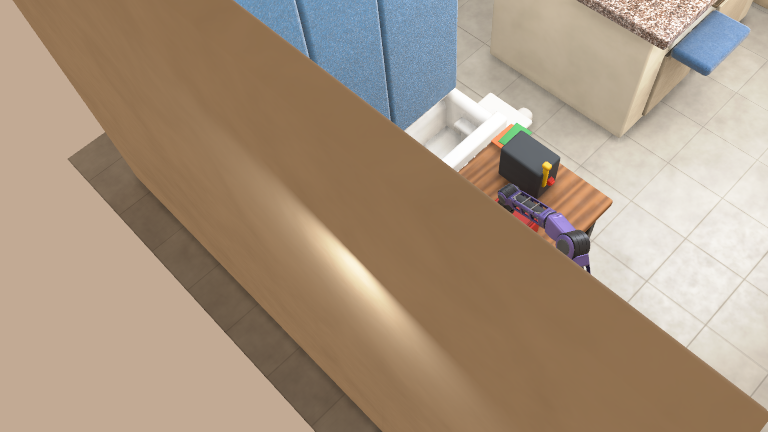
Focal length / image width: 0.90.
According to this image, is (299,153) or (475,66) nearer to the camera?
(299,153)

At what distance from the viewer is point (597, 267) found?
370.1cm

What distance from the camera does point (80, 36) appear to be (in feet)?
7.484

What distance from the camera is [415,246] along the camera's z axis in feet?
3.706

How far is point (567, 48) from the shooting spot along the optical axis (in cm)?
391.1

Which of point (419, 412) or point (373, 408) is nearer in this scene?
point (419, 412)

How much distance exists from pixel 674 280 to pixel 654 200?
0.492 meters

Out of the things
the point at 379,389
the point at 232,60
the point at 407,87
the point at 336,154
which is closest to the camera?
the point at 336,154

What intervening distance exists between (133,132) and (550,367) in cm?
235.6

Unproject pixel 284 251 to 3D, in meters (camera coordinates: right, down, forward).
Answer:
(-0.299, 0.107, 2.079)

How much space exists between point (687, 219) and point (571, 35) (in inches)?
47.04

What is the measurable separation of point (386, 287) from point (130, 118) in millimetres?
1675

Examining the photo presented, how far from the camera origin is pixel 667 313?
3.543 metres

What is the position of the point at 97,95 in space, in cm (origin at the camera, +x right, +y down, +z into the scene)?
(-123.9, -52.1, 299.7)

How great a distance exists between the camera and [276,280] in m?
2.627

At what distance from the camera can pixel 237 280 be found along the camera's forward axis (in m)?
3.785

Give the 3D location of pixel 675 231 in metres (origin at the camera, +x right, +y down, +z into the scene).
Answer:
(1.587, 0.084, 3.771)

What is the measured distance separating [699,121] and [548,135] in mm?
894

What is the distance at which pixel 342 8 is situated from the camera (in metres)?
2.636

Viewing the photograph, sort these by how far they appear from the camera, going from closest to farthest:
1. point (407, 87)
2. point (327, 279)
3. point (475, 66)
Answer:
1. point (327, 279)
2. point (407, 87)
3. point (475, 66)

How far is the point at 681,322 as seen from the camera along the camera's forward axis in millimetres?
3514

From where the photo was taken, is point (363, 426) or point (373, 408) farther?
point (363, 426)

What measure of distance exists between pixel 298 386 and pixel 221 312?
610 mm
